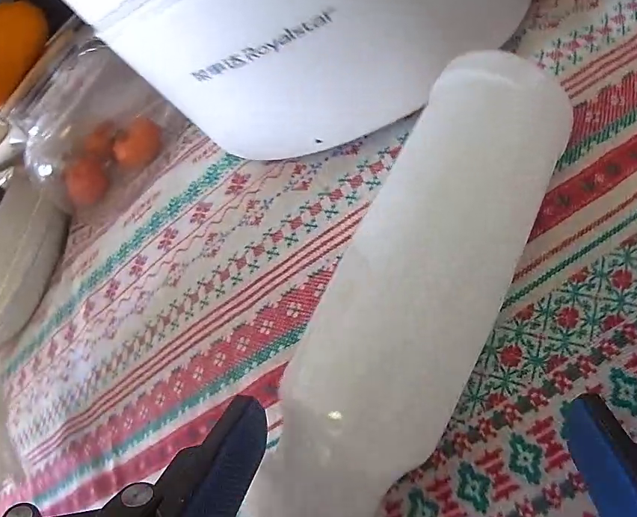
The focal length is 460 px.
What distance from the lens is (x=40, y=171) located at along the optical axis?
31.1 centimetres

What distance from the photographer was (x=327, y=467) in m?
0.111

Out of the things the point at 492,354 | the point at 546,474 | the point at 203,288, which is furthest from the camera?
the point at 203,288

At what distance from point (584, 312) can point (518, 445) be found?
0.152ft

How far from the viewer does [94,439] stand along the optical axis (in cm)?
22.8

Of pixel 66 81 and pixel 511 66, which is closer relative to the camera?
pixel 511 66

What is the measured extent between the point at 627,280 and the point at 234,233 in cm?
18.2

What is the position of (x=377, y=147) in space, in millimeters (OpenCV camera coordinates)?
(26, -52, 208)

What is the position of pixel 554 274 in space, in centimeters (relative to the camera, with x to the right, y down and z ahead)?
(7.6, 0.5, 13.5)

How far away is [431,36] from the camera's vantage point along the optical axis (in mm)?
163

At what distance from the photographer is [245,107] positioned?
7.45 inches

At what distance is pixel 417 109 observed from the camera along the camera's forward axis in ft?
0.668

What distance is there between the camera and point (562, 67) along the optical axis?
0.172 m

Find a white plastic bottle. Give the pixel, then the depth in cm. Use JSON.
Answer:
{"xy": [416, 290], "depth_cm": 12.0}

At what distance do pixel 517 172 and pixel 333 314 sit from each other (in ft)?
0.216

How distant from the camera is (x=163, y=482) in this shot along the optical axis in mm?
82

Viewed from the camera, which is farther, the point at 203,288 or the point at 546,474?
the point at 203,288

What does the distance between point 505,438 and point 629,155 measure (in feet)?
0.364
